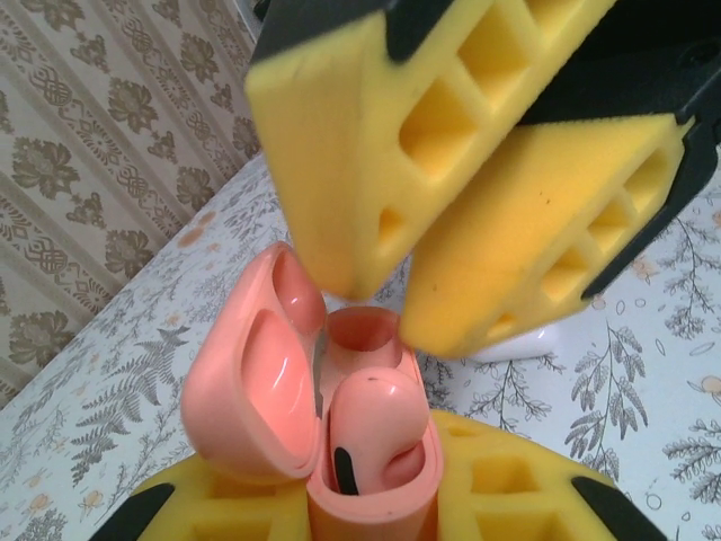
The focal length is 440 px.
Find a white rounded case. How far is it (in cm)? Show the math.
Pixel: (530, 344)
Endpoints: (484, 362), (559, 335)
Span in the image = √((559 - 484)² + (362 - 335)²) = 80 px
Physical span ≈ 4.8 cm
Depth = focal length × physical span / span in the image = 440 × 4.8 / 80 = 26.4 cm
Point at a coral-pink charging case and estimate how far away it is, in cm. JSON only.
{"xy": [374, 514], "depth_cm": 5.7}
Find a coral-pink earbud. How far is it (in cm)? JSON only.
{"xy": [377, 423], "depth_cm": 6.3}
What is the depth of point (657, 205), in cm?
8.6
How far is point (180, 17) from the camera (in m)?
0.629
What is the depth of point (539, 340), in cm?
26.1
